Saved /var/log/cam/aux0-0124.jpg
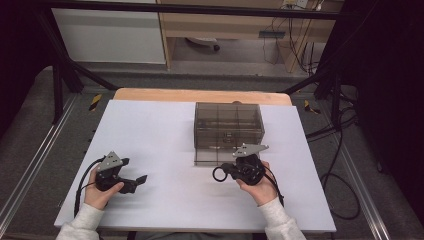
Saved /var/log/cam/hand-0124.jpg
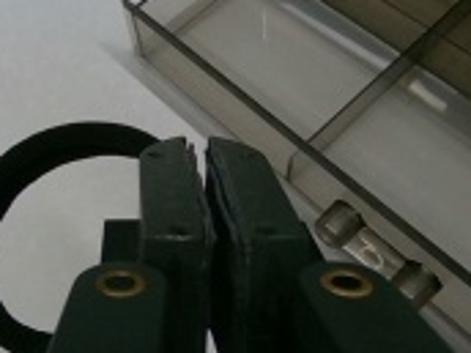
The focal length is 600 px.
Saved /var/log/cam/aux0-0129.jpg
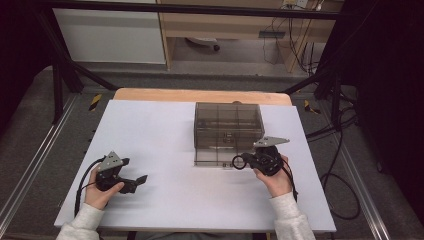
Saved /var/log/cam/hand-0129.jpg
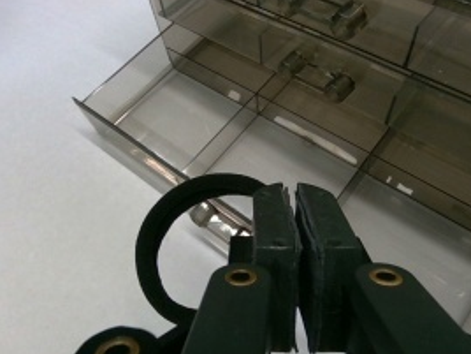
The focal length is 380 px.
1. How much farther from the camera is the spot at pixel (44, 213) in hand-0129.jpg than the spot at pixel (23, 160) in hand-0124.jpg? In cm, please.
11.7 cm.
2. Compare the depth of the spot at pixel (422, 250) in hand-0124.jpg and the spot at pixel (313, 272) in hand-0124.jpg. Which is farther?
The spot at pixel (422, 250) in hand-0124.jpg.
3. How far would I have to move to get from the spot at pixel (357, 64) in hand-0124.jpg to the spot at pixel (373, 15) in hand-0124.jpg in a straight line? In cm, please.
Around 1.8 cm.
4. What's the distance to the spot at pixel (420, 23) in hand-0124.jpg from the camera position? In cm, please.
Around 20.9 cm.
